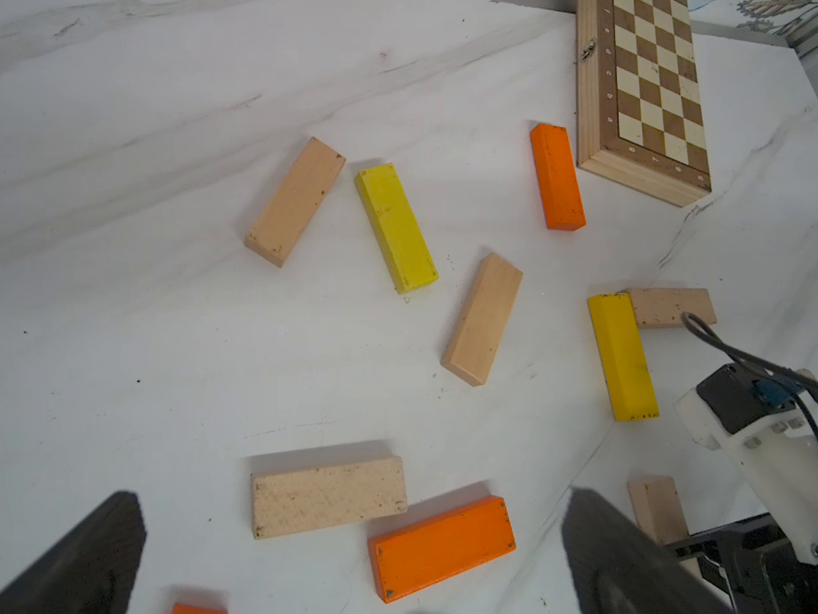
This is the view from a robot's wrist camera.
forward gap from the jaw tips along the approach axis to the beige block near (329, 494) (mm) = 107
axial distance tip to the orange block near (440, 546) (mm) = 100
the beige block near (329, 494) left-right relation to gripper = left
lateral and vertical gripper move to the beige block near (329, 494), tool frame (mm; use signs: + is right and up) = [-15, -132]
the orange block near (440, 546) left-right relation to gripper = right
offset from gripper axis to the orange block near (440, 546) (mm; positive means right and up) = [49, -165]
